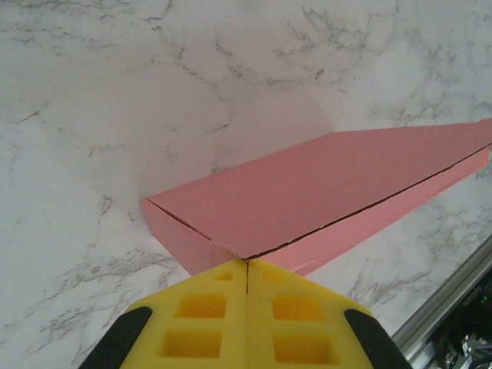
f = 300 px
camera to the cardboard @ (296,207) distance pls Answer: 13.6 cm
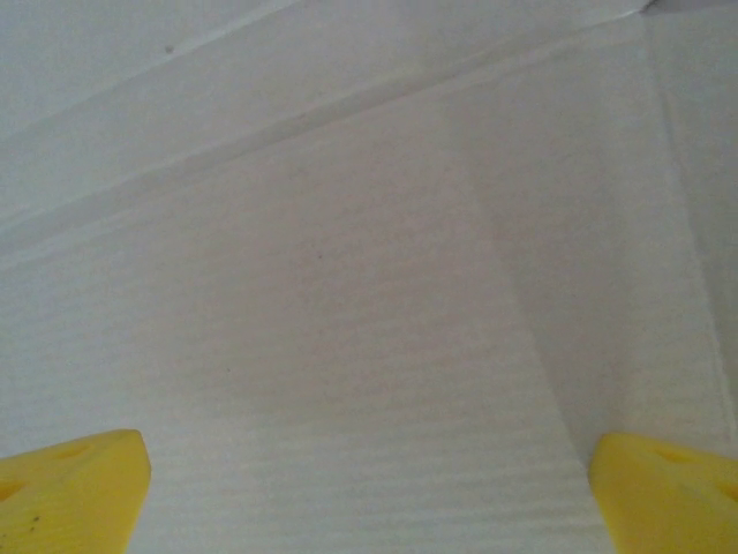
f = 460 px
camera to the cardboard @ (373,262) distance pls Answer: 10.7 cm
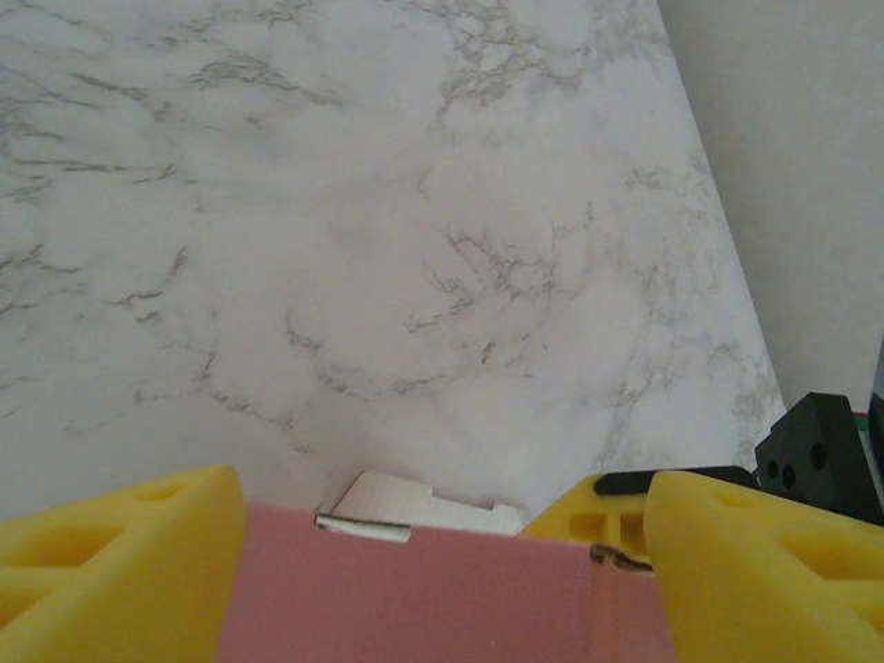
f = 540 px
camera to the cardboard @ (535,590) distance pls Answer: 9.2 cm
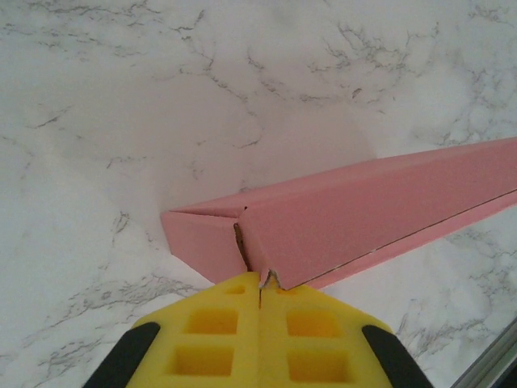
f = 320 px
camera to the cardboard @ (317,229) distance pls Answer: 9.6 cm
